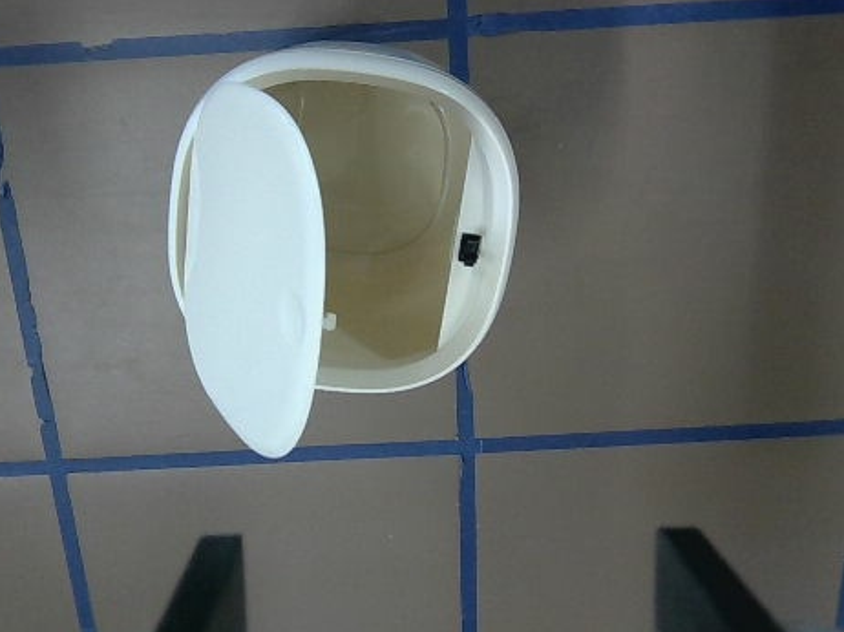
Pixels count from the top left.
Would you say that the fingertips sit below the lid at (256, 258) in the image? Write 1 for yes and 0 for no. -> 1
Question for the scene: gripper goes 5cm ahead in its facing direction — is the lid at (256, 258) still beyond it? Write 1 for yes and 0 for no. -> 1
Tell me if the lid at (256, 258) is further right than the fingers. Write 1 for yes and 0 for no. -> 0
